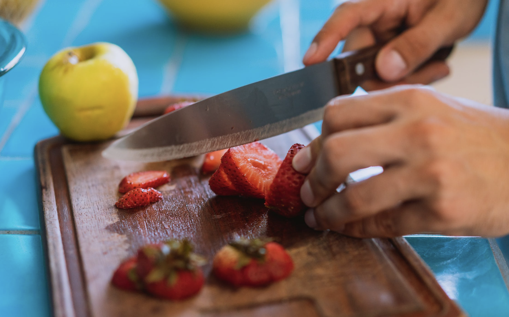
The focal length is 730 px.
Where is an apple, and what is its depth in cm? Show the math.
Position in the image: (89, 91)
Edge pixels: (53, 122), (129, 57)
Apparent span = √((129 − 53)² + (122 − 57)²) = 100 px
Real span ≈ 7.4 cm
Depth = focal length × real span ÷ apparent span = 730 × 7.4 ÷ 100 = 54.0 cm
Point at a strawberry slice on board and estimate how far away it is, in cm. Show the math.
Position in the image: (252, 263)
Edge pixels: (213, 264), (292, 261)
Apparent span = √((292 − 213)² + (264 − 261)²) = 79 px
Real span ≈ 4.4 cm
Depth = focal length × real span ÷ apparent span = 730 × 4.4 ÷ 79 = 40.7 cm
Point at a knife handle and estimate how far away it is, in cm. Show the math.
Position in the image: (365, 66)
Edge pixels: (337, 72), (453, 47)
Apparent span = √((453 − 337)² + (72 − 47)²) = 119 px
Real span ≈ 8.7 cm
Depth = focal length × real span ÷ apparent span = 730 × 8.7 ÷ 119 = 53.4 cm
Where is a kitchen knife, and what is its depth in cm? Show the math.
Position in the image: (250, 111)
Edge pixels: (107, 157), (451, 47)
Apparent span = √((451 − 107)² + (157 − 47)²) = 361 px
Real span ≈ 24.6 cm
Depth = focal length × real span ÷ apparent span = 730 × 24.6 ÷ 361 = 49.7 cm
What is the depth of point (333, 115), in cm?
41.6
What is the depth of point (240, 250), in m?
0.41
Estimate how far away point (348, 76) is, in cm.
53.5
